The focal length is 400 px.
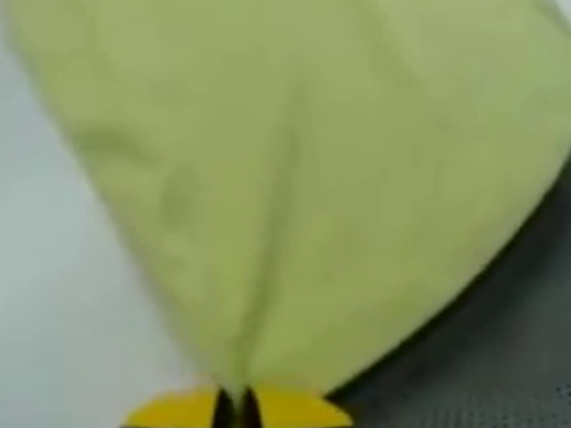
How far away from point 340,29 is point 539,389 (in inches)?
7.72

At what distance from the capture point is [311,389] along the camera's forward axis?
0.126 m

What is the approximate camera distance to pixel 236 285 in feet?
0.418

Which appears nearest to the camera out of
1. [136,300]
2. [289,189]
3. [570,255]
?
[136,300]

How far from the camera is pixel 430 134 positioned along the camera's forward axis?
0.547 feet

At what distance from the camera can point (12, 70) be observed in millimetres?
137

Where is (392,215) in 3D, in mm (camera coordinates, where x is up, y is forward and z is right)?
(-1, 152, 42)

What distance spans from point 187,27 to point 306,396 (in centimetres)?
14.9

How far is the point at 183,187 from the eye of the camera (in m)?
0.134

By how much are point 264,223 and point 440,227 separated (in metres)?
0.073

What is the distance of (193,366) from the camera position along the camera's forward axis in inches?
4.74

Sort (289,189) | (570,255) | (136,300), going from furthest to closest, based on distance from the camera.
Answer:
(570,255)
(289,189)
(136,300)

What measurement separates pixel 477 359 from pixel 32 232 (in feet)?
0.597

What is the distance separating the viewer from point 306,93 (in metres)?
0.158

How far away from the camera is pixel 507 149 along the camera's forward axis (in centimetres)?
17.6

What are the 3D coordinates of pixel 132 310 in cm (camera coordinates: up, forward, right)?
(-3.2, 12.2, -4.9)

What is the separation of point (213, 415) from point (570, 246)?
201mm

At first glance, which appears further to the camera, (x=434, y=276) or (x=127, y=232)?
(x=434, y=276)

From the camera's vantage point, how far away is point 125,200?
0.130m

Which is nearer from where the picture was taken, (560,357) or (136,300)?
(136,300)

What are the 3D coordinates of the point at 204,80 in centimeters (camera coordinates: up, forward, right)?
(5.3, 14.9, -3.1)

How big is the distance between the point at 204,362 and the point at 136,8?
0.152 m

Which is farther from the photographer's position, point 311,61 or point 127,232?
point 311,61
